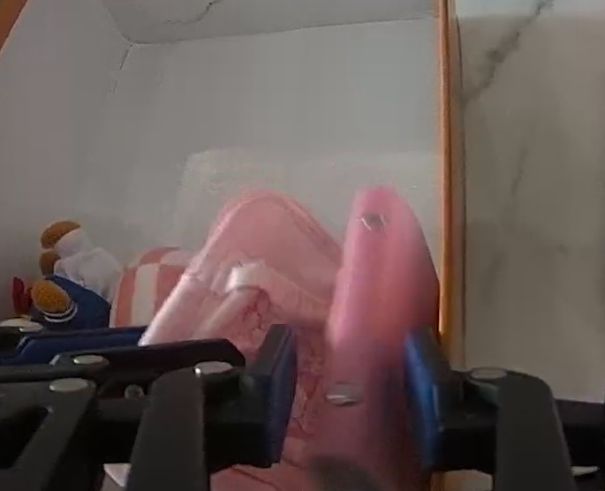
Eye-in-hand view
Where along the depth axis is point (110, 31), counting from the camera (metres)?
0.382
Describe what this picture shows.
A black and blue gripper is reaching toward pink items inside a light-coloured box or compartment, with a striped item and a toy-like item at the left and a marbled surface at the right.
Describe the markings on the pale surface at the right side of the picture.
It is a pale surface with darker grey, marble-like veins running across it.
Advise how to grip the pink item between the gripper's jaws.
Close the jaws gently on its sides and lift it slowly so it doesn't slip or catch on what is beside it.
